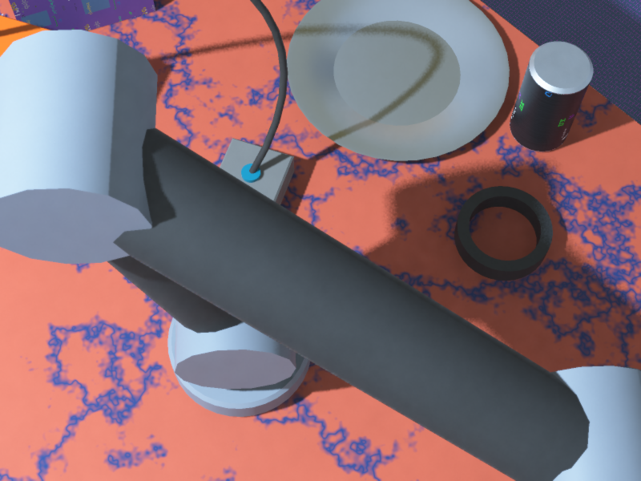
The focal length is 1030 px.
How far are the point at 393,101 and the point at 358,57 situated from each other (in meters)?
0.073

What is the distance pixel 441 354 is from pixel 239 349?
0.735 ft

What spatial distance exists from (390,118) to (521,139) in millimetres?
148

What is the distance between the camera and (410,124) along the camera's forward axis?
1167mm

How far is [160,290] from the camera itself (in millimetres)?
806

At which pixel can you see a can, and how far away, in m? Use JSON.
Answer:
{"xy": [550, 95], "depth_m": 1.058}

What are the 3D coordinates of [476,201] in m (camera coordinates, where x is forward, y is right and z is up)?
(1.102, 0.166, 0.041)

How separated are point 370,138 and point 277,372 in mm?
329

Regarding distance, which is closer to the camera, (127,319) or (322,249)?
(322,249)

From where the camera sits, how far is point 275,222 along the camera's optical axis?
0.696 meters

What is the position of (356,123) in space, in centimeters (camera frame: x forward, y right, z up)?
(116.1, 4.0, 13.2)

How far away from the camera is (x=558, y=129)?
111.4 cm

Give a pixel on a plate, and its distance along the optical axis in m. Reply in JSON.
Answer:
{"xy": [398, 74], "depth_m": 1.196}

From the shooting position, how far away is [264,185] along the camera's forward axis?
1.094 meters

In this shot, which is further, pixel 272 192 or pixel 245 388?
pixel 272 192

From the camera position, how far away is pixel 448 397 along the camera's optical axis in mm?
722

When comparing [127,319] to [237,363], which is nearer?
[237,363]

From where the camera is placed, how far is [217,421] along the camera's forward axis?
1.017m

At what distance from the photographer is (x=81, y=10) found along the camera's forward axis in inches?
46.79
